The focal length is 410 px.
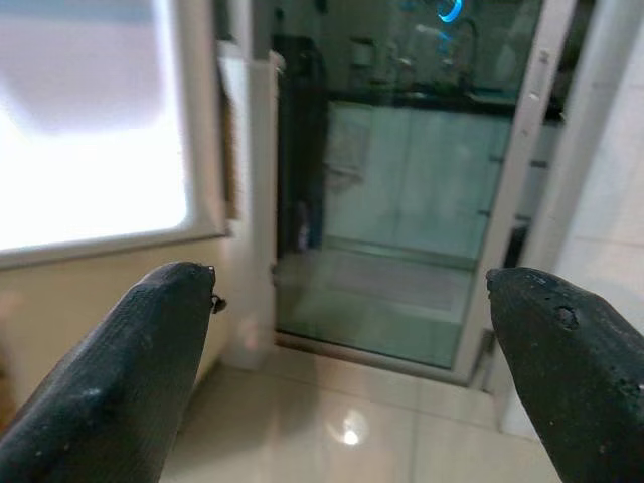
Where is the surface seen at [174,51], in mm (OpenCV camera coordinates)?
(-130, -163, 358)

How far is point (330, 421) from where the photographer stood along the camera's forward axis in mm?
991

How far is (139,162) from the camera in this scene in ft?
1.22

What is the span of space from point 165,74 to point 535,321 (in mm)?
368

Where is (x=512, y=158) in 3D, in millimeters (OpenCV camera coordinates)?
(403, -161, 847)

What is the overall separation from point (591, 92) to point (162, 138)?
732mm

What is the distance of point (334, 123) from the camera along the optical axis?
3.162 ft

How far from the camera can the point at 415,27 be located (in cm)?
84.4

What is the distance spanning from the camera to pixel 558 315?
0.07m

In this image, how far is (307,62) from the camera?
919mm

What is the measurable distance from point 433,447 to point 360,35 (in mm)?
944

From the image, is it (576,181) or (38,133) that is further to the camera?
(576,181)

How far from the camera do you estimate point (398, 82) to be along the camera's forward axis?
88.9cm

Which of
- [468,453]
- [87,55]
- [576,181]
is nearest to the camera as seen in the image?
[87,55]

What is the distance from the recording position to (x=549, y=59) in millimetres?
759

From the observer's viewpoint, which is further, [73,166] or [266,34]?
[266,34]

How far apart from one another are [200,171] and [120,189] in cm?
7.6

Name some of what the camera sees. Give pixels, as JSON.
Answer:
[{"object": "dark glass door", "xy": [401, 221]}]
